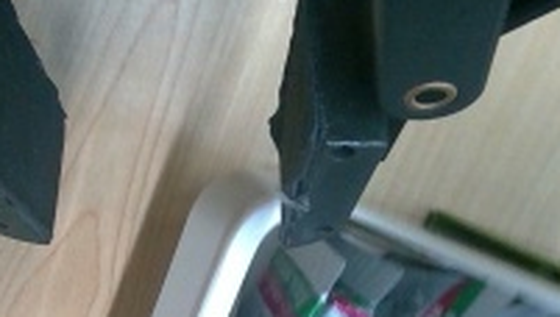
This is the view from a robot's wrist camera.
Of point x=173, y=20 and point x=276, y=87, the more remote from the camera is point x=276, y=87.
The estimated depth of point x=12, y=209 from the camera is nine centimetres.
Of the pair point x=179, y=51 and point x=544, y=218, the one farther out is point x=544, y=218.
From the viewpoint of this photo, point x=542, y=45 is twenty-six centimetres away.
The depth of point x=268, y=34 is eighteen centimetres.
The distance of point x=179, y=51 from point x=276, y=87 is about three centimetres.
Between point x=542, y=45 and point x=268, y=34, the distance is fourteen centimetres.
